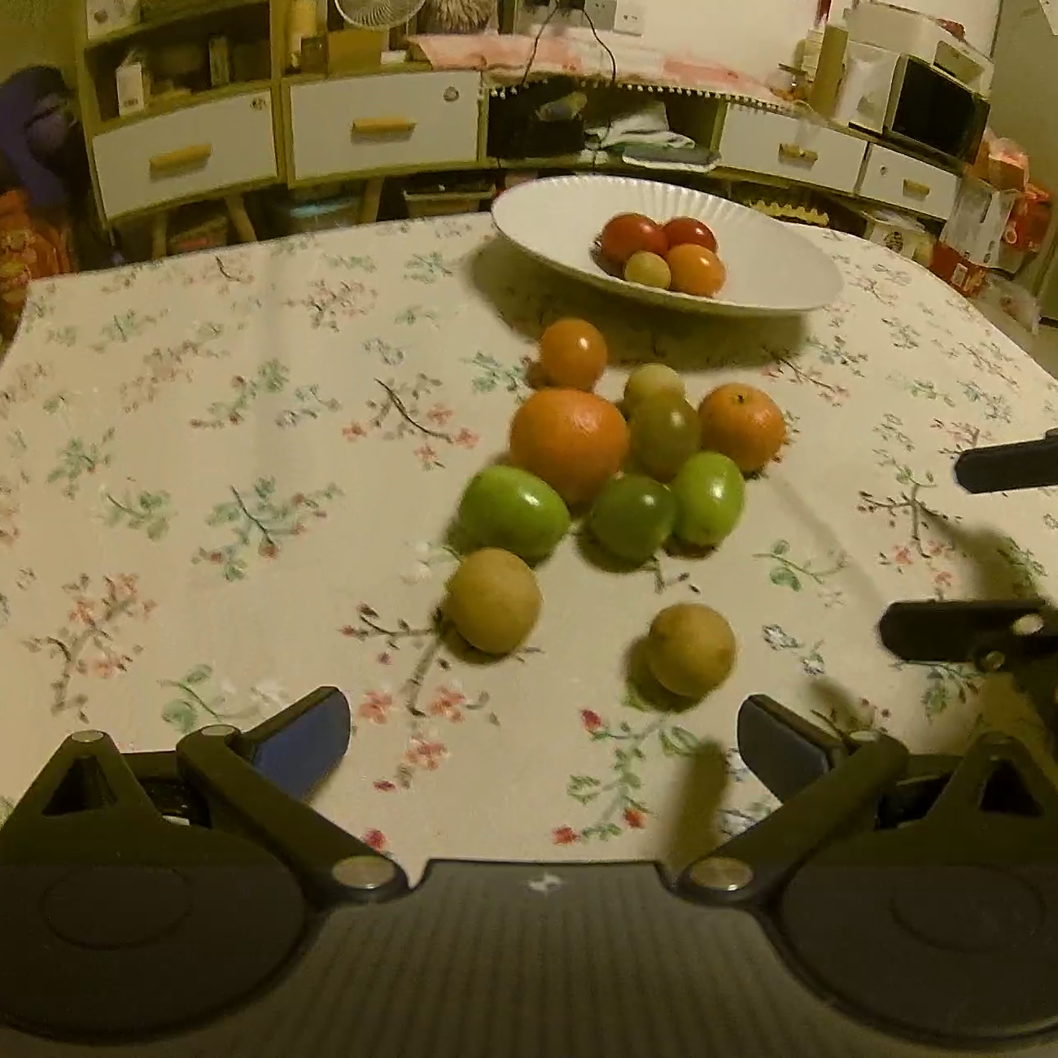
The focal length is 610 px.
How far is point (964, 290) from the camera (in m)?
1.442
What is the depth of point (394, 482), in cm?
21.1
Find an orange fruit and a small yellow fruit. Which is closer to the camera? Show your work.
Orange fruit: at (569, 435), depth ≈ 19.0 cm
Small yellow fruit: at (491, 592), depth ≈ 16.2 cm
Depths: 16.2 < 19.0
Closer to the camera: small yellow fruit
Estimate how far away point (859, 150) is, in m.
1.146
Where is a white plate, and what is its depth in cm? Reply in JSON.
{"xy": [555, 218], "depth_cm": 33.5}
